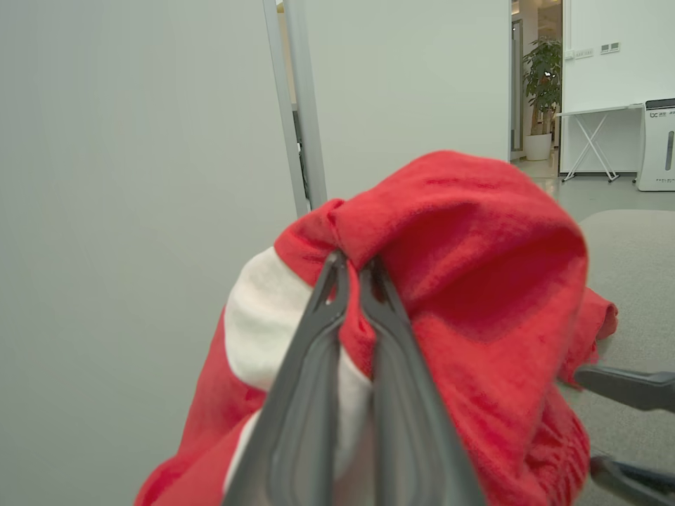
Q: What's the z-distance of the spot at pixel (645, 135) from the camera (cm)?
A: 259.8cm
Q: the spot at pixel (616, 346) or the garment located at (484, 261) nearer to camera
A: the garment located at (484, 261)
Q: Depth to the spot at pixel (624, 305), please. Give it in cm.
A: 52.7cm
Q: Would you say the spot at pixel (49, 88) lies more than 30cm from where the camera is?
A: yep
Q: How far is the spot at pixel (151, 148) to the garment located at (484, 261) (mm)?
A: 564mm
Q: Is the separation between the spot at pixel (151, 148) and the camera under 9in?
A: nope
